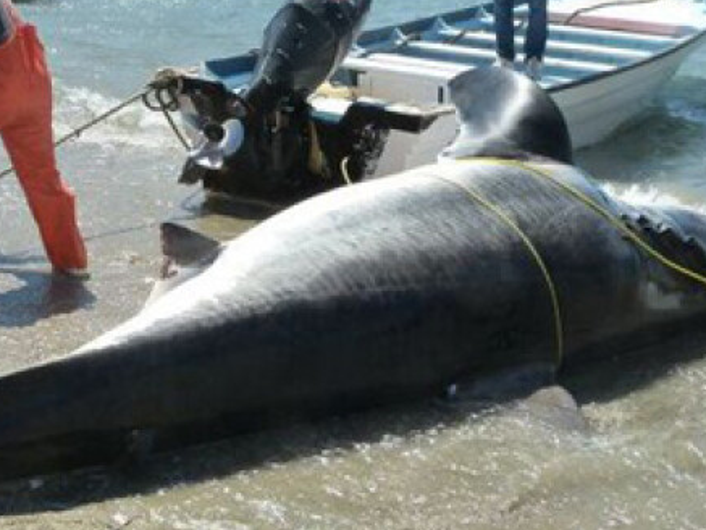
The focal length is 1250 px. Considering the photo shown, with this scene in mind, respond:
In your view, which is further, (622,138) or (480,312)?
(622,138)

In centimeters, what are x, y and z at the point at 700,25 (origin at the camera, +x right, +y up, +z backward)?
(359, 248, -1323)

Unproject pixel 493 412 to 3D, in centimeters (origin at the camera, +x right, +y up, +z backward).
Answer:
(61, -65, -550)

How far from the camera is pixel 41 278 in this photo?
7312 millimetres

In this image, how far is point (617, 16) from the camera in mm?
14002

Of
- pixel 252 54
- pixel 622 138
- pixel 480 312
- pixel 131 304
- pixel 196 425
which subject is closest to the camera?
pixel 196 425

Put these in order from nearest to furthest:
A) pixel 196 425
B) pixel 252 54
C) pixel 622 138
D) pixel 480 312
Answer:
pixel 196 425 → pixel 480 312 → pixel 252 54 → pixel 622 138

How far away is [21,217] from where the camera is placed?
8590 millimetres

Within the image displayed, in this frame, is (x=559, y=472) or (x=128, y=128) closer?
(x=559, y=472)

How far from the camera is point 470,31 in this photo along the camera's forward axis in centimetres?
1311

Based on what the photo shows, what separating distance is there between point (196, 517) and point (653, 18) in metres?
10.8

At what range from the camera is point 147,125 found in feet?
40.2

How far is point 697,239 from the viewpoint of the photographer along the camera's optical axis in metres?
6.88

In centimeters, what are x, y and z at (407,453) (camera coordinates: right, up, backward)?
(22, -77, -515)

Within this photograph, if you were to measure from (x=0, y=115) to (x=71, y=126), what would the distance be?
18.7 feet

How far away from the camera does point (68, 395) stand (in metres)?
4.32

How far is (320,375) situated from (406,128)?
387cm

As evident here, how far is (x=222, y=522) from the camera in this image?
4410 mm

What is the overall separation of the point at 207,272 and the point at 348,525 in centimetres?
121

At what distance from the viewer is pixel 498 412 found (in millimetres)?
5497

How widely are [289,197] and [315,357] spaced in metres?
4.09

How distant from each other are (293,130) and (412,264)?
11.7 feet

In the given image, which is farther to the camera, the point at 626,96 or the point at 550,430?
the point at 626,96
